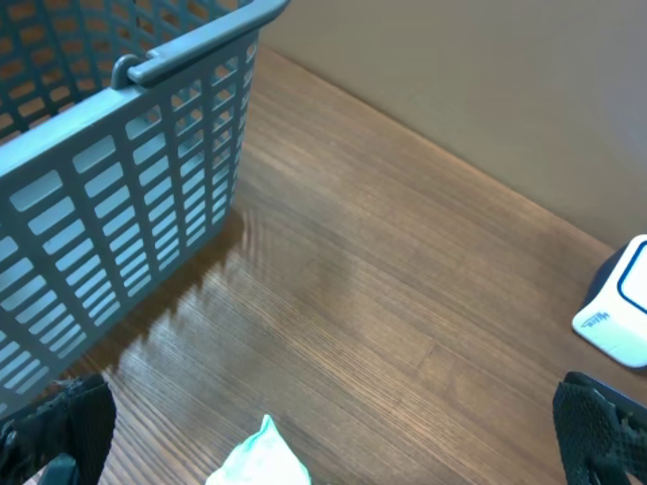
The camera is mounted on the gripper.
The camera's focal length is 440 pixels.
Where along the depth axis is the surface at <611, 28>, counting from the camera? Answer: ~433 mm.
Which of the surface at <181, 311> or the surface at <272, 433> is the shorter distance from the camera? Answer: The surface at <272, 433>.
Determine whether the surface at <464, 74> is positioned at a distance of less than 900 mm from the camera. Answer: Yes.
Give me the depth of the surface at <348, 293>. Answer: ~492 mm.
Give the depth of the surface at <488, 105> relative to the camera. Answer: ~567 mm.
Checking: how far is the surface at <417, 411> from my camera right now? Answer: ~427 mm.
